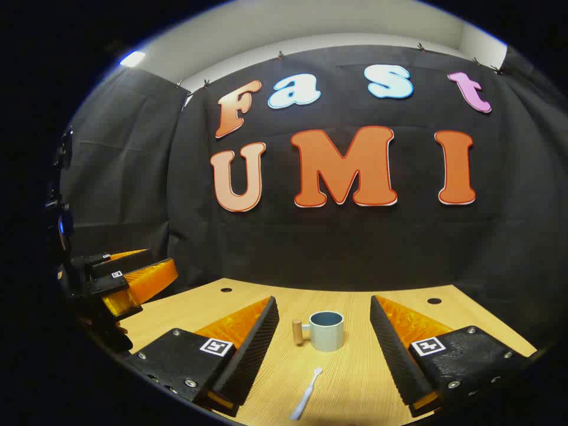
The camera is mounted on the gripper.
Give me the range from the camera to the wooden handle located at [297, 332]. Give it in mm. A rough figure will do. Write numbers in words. Three hundred thirty-nine millimetres.
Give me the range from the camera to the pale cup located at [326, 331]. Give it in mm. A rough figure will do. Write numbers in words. Three hundred ten millimetres.
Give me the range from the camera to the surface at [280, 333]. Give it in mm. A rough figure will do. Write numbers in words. Four hundred eight millimetres.
